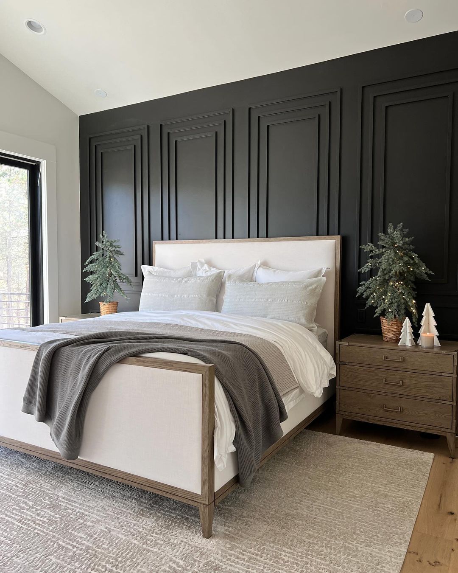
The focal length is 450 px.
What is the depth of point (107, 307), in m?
4.629
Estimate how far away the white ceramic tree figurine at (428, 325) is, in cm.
298.4
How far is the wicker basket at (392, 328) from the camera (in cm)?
315.8
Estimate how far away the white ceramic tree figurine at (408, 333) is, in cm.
299.8
